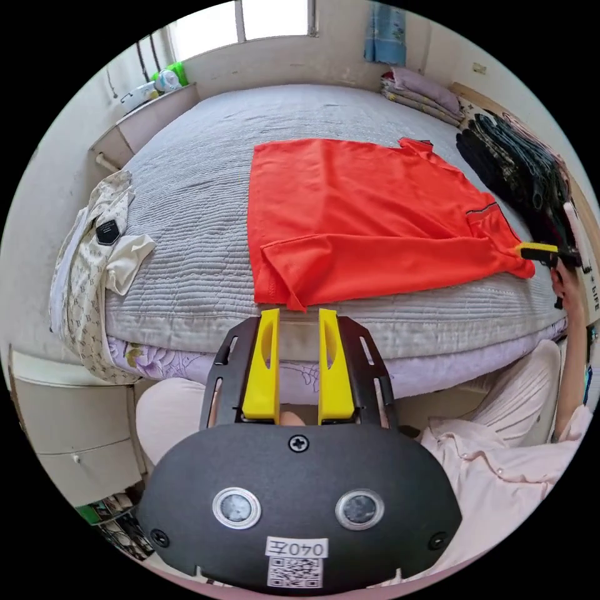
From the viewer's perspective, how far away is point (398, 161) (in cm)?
27.7

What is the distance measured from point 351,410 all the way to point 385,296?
17.8cm

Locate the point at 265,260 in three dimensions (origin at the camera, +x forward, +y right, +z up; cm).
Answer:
(20.2, -4.6, 5.4)

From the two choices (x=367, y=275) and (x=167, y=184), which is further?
(x=167, y=184)

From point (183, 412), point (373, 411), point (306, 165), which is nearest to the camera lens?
point (373, 411)

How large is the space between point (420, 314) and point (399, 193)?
214mm

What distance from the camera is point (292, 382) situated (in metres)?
0.19

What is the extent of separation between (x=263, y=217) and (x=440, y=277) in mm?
271

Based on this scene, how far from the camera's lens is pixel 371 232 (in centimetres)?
22.1

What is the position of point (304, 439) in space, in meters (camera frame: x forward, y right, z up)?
(0.047, 0.000, -0.043)

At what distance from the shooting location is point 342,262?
0.21m

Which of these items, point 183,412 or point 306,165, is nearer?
point 183,412

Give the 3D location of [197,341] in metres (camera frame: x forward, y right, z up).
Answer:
(0.192, -0.131, -0.044)

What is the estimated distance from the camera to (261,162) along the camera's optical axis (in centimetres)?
29.0

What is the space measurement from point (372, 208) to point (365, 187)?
2.09 inches

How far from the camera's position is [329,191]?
0.784 ft

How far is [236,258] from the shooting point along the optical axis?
21.4cm

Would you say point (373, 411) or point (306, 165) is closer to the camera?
point (373, 411)

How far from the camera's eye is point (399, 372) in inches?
7.42

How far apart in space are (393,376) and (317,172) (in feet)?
1.18

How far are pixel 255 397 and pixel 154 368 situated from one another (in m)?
0.24

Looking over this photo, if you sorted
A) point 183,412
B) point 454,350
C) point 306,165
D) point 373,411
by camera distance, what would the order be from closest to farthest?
1. point 373,411
2. point 183,412
3. point 454,350
4. point 306,165

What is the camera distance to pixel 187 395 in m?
0.16
